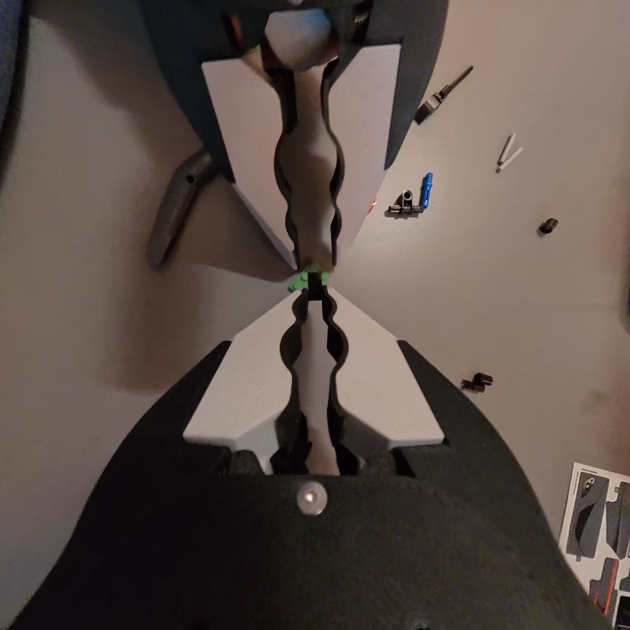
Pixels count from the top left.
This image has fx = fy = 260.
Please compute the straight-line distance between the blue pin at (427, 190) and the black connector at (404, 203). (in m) Approx. 0.019m.
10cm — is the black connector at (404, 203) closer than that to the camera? Nope.
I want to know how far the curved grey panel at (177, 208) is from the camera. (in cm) Approx. 16.2cm.
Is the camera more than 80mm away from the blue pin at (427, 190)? Yep.
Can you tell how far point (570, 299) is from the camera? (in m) Approx. 0.194m.
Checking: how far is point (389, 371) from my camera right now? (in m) Approx. 0.082m.
